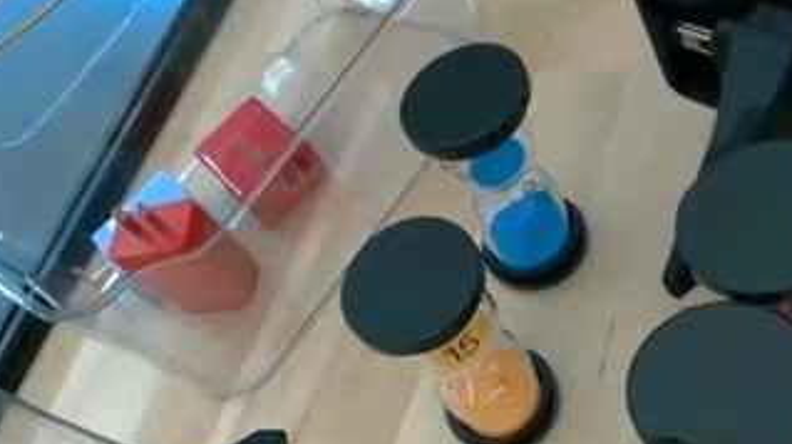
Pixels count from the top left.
A laser rangefinder at the camera fires one pulse that strikes both the red block at pixel 249,142 and the black cap at pixel 470,93. Does the reflection off the red block at pixel 249,142 come back earlier?
no
Which side of the black cap at pixel 470,93, left or right, should a spoon go if it must sit between the black cap at pixel 470,93 and the red block at pixel 249,142 in the picture?
left
Suppose I flip the picture like a mirror. Where does the black cap at pixel 470,93 land relative to the red block at pixel 249,142: right or left?
left
Would the black cap at pixel 470,93 need a longer hook than the red block at pixel 249,142 to pull it in to the camera?
no
